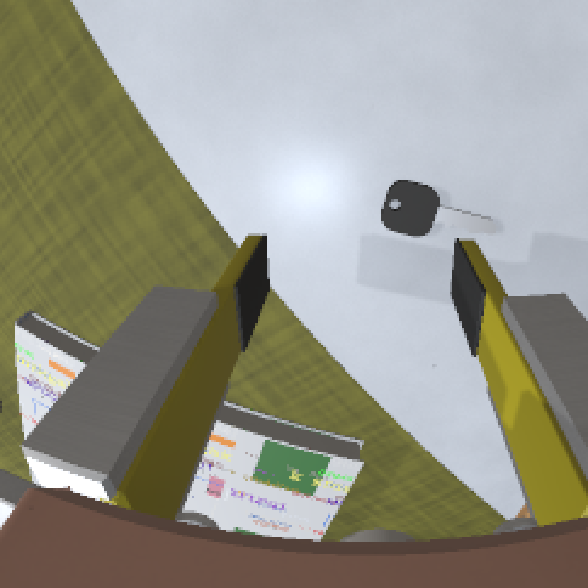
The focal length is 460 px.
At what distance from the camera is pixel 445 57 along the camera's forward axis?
0.13 metres

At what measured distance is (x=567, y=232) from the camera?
154mm

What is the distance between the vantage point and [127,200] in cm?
17.3

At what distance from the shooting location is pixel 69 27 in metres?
0.15

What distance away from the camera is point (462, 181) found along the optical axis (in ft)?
0.49

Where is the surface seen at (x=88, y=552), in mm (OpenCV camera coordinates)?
(-20, 27, 38)

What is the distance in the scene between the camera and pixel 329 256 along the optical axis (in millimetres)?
170

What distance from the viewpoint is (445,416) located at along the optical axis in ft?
0.65

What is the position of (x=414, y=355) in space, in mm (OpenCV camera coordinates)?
(48, 27, 185)

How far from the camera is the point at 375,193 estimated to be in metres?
0.16

